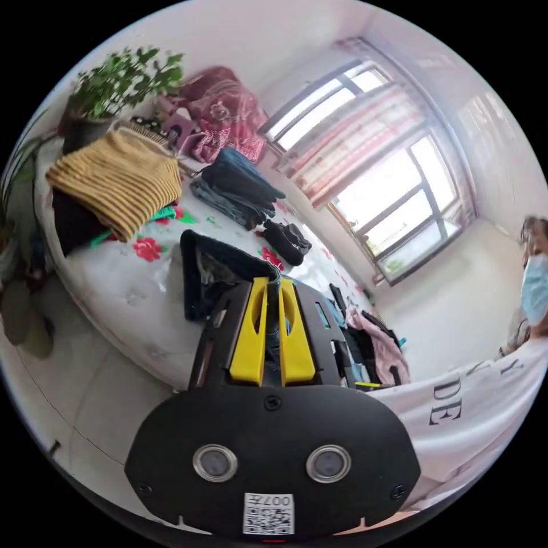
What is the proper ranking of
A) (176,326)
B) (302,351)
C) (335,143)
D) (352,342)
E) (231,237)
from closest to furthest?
(302,351) → (176,326) → (231,237) → (352,342) → (335,143)

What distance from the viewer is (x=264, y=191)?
768 mm

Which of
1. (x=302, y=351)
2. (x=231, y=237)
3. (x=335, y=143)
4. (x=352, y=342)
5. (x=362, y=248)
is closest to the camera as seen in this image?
(x=302, y=351)

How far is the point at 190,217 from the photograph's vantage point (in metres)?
0.558

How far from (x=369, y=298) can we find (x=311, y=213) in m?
1.919

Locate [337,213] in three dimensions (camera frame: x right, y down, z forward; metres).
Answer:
(0.896, -0.936, 2.127)

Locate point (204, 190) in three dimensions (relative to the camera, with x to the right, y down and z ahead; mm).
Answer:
(-351, -430, 680)

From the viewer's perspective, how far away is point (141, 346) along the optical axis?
243mm

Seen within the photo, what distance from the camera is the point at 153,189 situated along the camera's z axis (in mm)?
296

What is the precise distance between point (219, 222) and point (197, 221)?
0.127m

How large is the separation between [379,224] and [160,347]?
3.146 m

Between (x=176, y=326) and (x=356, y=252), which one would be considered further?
(x=356, y=252)

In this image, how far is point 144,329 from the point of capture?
0.853ft

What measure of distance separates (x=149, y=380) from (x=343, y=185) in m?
2.372

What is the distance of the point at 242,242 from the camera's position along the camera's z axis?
0.738 metres

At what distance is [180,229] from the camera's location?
486 mm

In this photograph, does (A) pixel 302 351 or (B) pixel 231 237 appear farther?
(B) pixel 231 237

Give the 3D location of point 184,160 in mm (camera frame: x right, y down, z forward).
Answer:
(-581, -756, 765)

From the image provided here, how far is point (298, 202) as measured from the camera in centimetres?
205.4

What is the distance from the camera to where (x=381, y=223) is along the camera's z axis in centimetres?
235.7

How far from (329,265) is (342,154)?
57.11 inches

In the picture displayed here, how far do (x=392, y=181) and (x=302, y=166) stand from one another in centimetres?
157.8

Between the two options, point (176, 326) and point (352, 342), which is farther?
point (352, 342)
